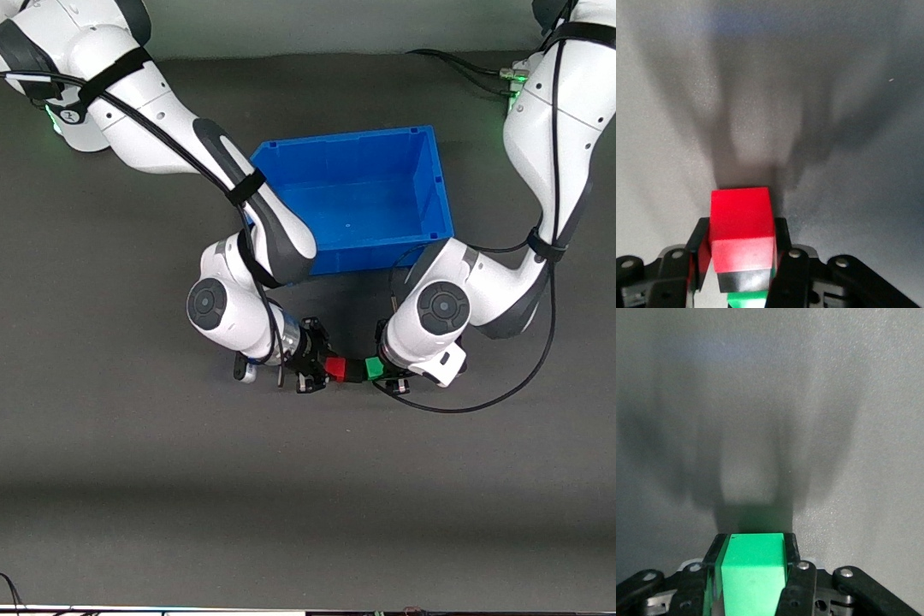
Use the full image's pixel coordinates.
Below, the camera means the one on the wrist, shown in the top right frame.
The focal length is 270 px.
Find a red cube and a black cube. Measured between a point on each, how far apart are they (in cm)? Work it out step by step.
Red cube: pixel (740, 217), depth ~ 14.8 cm
Black cube: pixel (745, 279), depth ~ 18.1 cm
Difference in the image plane ~ 5.2 cm
Depth difference = 18.1 - 14.8 = 3.3 cm
Total distance = sqrt(difference in the image plane**2 + depth difference**2) = sqrt(5.2**2 + 3.3**2) = 6.2 cm
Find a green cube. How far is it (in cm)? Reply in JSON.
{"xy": [750, 297], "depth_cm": 18.8}
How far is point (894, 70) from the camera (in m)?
0.130
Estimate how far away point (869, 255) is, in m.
0.216
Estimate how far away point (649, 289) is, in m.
0.094
